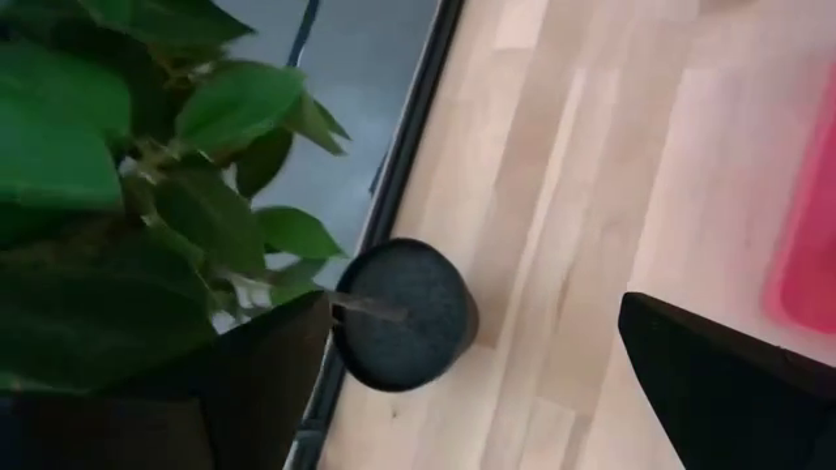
Question: What's the along-axis gap between the gripper tips and the plant pot seen at <401, 313> (millimetres)? No need to be exact.
Answer: The gripper's remaining advance to be level with the plant pot seen at <401, 313> is 203 mm.

Question: how far sideways is the plant pot seen at <401, 313> from the tool tip
(Unit: millimetres) No need to be exact.
Answer: The lateral shift required before the jaws line up with the plant pot seen at <401, 313> is 27 mm to the left.

Question: In its own camera frame, must the tool tip rise or drop to point straight at the plant pot seen at <401, 313>?
Answer: From the wrist cam's viewpoint, getting the tool on the plant pot seen at <401, 313> means going down.

